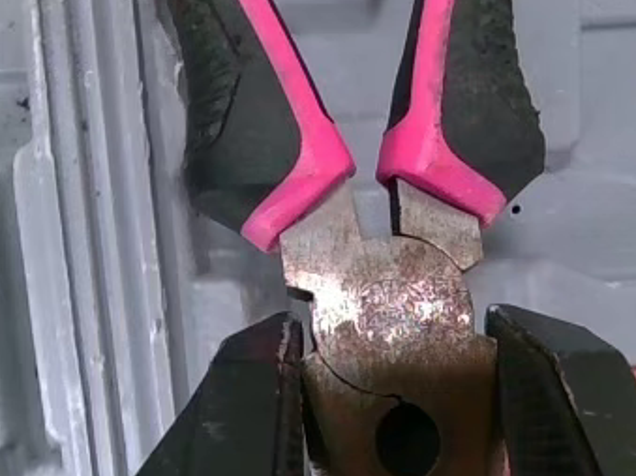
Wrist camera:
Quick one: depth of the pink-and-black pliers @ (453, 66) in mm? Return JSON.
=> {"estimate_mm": 95}
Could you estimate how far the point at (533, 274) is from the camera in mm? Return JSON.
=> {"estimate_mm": 128}
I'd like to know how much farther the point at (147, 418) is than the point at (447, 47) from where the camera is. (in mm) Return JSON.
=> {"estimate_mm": 30}
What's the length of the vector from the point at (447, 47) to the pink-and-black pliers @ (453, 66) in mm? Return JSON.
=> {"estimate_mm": 3}
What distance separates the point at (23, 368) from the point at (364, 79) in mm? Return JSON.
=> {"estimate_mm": 79}
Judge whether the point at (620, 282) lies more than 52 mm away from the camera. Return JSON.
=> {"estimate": true}
